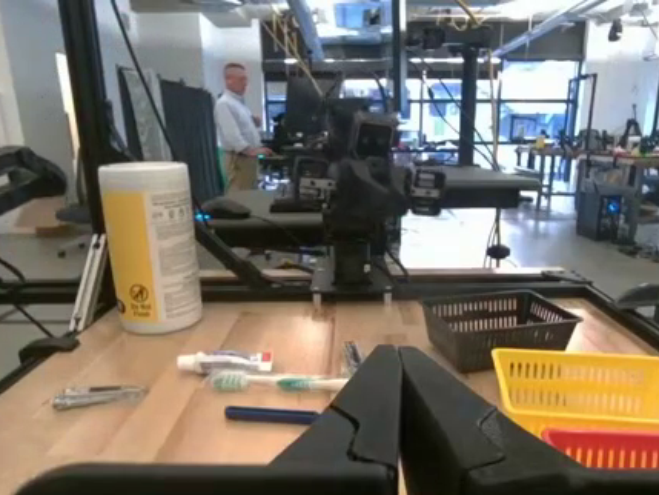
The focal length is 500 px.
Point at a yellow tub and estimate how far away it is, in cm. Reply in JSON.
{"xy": [152, 246], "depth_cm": 60.6}
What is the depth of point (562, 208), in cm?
524.2
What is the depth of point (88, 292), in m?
0.680
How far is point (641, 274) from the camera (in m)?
3.628
